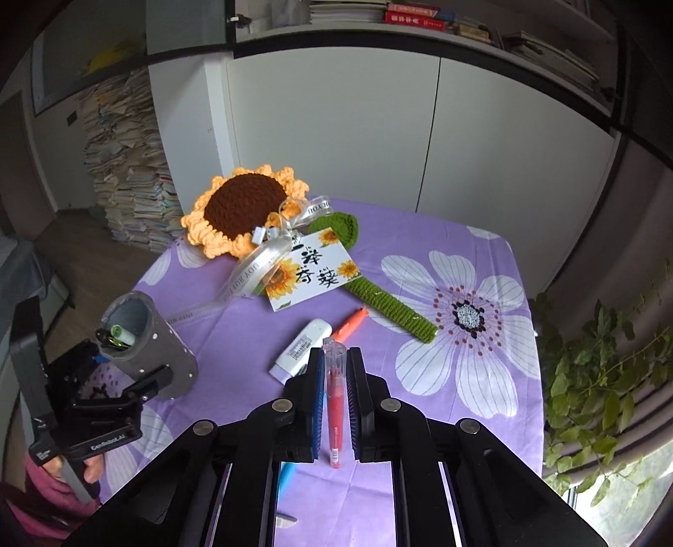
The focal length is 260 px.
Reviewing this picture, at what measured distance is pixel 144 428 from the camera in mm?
189

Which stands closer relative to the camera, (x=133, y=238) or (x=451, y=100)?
(x=451, y=100)

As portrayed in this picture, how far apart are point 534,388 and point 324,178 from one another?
65.7cm

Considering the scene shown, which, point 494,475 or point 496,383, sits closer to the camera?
point 494,475

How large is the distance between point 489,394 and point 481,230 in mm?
312

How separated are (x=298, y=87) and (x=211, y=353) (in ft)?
1.948

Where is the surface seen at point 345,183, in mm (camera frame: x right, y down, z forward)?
(30, -279, 656)

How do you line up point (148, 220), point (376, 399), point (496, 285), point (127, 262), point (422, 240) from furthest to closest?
point (127, 262), point (148, 220), point (422, 240), point (496, 285), point (376, 399)

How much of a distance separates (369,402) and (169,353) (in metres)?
0.197

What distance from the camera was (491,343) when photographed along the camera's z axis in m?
0.269

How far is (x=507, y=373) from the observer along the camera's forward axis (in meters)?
0.240

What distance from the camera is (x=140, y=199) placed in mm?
919

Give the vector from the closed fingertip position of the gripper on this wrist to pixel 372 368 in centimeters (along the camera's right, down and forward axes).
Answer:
(3.8, 4.6, 12.5)

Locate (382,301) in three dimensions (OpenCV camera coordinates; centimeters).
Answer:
(5.4, 1.5, 28.5)

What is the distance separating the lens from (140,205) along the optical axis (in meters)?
0.947

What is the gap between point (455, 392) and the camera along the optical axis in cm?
23.3

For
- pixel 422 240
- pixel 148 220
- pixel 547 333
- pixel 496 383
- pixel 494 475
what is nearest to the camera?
pixel 494 475

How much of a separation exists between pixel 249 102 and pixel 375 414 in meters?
0.731

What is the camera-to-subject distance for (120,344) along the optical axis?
0.529 ft

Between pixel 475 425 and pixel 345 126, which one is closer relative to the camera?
pixel 475 425

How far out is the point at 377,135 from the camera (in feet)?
1.753

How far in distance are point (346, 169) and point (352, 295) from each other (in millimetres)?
439

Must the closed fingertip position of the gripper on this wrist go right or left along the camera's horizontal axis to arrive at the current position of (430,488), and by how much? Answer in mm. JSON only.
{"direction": "right", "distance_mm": 20}

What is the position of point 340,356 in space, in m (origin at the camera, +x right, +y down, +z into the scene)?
(0.003, 0.030, 0.113)

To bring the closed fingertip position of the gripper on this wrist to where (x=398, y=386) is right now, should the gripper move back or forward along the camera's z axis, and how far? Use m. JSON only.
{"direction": "forward", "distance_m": 0.112}

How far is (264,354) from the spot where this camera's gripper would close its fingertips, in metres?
0.157

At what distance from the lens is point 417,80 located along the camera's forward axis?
40.6 cm
